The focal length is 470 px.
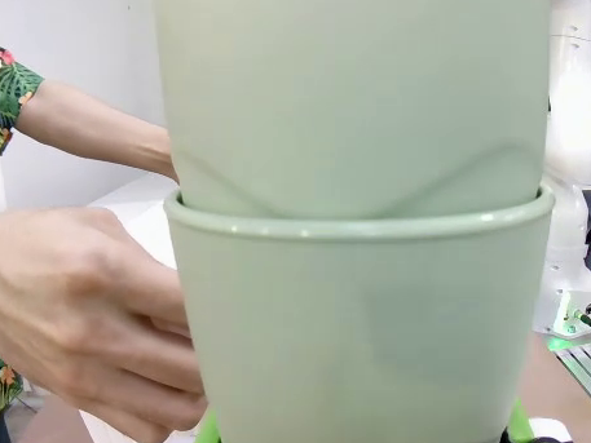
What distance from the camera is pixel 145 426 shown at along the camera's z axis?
0.601 ft

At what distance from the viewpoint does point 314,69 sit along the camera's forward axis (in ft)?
0.193

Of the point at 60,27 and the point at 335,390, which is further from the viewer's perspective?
the point at 60,27

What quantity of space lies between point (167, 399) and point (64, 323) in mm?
54

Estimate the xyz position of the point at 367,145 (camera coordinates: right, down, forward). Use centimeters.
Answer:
(1.0, -1.0, 6.1)

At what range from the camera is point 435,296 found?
0.065m

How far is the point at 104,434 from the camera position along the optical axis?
1.356ft

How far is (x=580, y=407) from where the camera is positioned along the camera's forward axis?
389 millimetres

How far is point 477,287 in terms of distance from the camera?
0.219 ft

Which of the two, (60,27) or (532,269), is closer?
(532,269)

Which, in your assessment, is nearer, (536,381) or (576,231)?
(536,381)

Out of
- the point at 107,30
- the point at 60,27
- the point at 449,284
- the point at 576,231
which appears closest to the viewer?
the point at 449,284

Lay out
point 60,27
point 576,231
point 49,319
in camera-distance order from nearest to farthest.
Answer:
1. point 49,319
2. point 576,231
3. point 60,27

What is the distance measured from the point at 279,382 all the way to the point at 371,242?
2.9cm

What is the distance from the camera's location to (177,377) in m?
0.178

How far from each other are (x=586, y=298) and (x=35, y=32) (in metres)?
2.337

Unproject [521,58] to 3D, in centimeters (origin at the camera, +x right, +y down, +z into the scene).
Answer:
(3.3, -2.5, 6.2)

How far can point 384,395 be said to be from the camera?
7.1 centimetres

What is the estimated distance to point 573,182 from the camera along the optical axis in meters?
0.679

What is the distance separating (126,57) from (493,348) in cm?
344.9

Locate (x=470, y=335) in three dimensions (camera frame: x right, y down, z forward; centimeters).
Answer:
(2.8, 1.8, 7.0)

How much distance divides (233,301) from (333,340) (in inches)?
0.66

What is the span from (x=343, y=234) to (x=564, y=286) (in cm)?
85.7
